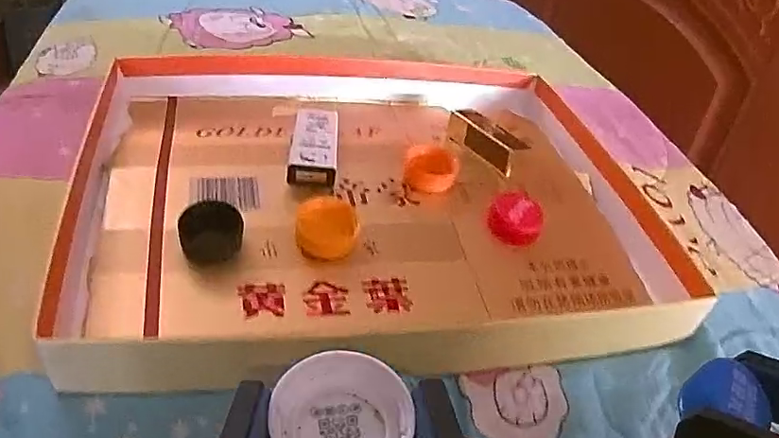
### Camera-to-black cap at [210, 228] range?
Roughly 25.3 centimeters from the viewpoint.

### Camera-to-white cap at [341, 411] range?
Roughly 11.7 centimeters from the viewpoint.

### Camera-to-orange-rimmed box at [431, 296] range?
Roughly 26.0 centimeters from the viewpoint.

